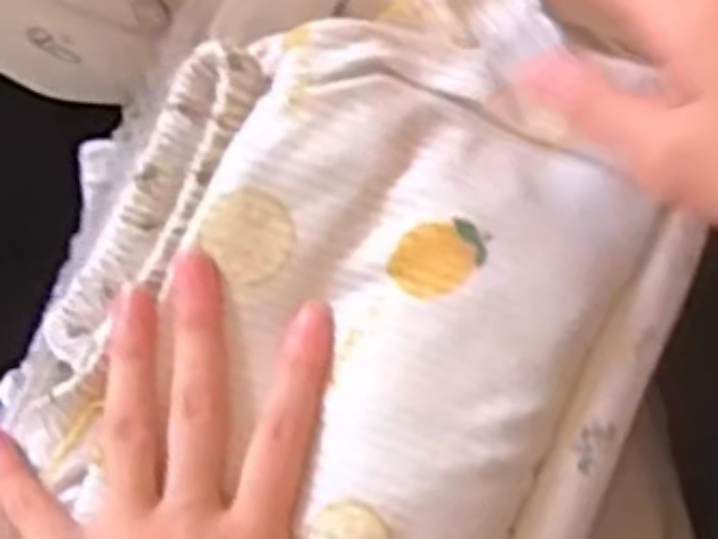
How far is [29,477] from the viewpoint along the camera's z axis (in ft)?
1.293

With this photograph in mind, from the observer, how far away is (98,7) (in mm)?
447

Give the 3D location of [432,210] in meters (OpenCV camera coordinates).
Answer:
(0.024, -0.019, 0.400)

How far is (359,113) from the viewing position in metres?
0.407

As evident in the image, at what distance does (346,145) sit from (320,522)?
4.78 inches

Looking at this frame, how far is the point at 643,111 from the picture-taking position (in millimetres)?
345

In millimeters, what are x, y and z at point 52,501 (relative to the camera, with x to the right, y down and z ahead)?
(-99, 75, 390)

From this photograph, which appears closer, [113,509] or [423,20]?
[113,509]

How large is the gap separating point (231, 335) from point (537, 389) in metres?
0.101

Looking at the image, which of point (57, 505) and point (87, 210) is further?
point (87, 210)

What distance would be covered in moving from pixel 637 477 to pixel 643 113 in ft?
0.651

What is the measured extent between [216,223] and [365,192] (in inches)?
1.94

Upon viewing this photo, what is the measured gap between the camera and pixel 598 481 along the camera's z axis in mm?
401

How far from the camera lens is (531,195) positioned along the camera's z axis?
0.411m

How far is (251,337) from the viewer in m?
0.406

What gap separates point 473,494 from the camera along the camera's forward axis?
0.386m

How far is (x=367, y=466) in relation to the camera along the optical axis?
0.383 metres

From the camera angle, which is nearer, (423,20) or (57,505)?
(57,505)

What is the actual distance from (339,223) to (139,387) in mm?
84

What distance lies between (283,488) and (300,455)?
0.012m

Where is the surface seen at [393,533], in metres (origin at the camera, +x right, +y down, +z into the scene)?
(0.011, 0.082, 0.378)
